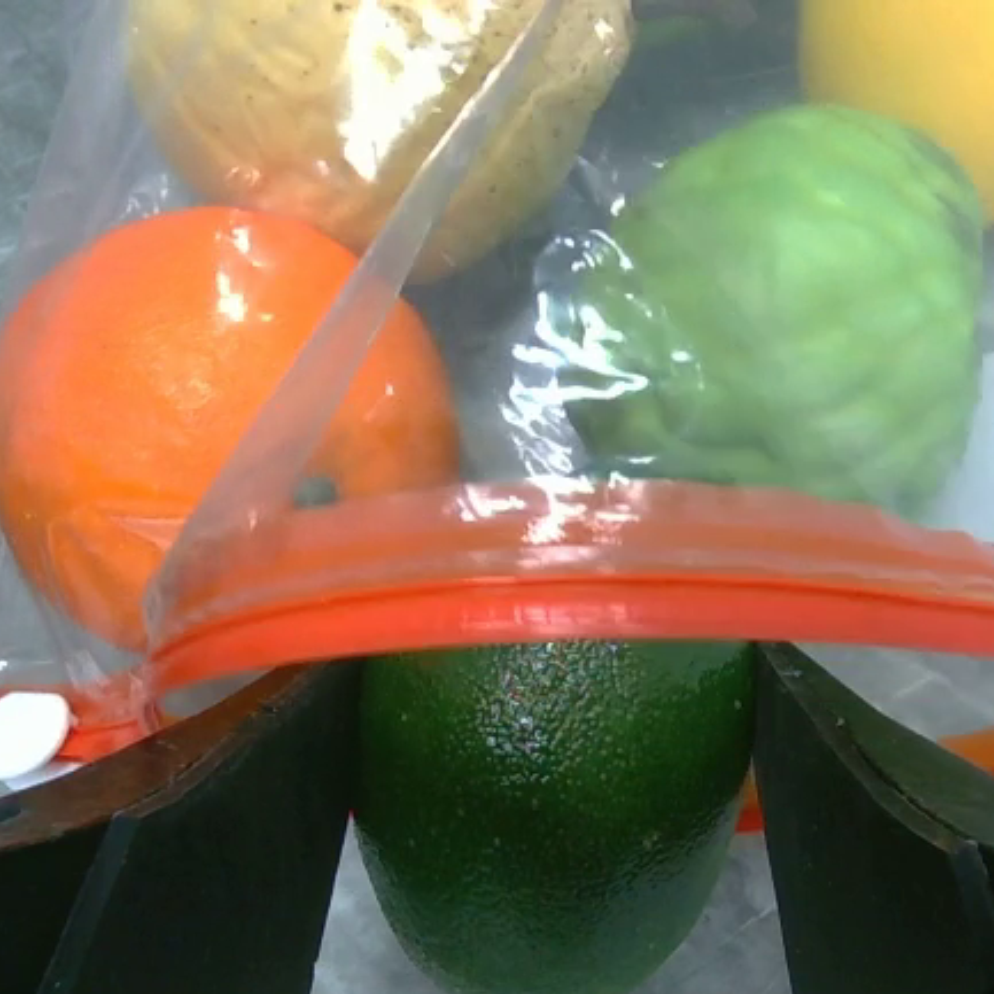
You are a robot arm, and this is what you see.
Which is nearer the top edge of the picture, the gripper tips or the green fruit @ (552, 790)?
the gripper tips
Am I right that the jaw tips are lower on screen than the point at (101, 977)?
nope
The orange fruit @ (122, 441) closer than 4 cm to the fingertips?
nope
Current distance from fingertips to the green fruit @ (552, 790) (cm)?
3.7 cm
